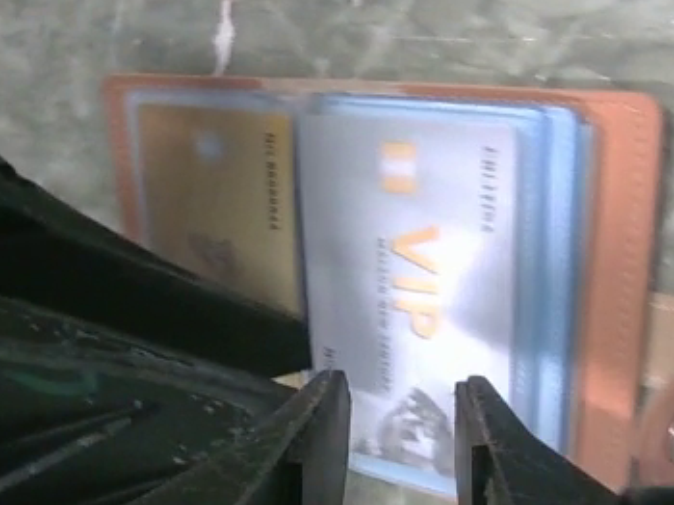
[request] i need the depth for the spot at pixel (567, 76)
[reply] Approximately 15.5 cm.
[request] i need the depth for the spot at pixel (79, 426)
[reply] Approximately 15.9 cm.
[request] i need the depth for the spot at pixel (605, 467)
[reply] Approximately 16.2 cm.
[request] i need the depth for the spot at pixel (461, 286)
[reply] Approximately 16.7 cm.
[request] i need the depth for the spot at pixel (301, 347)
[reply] Approximately 19.7 cm.
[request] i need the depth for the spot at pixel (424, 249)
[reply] Approximately 16.9 cm.
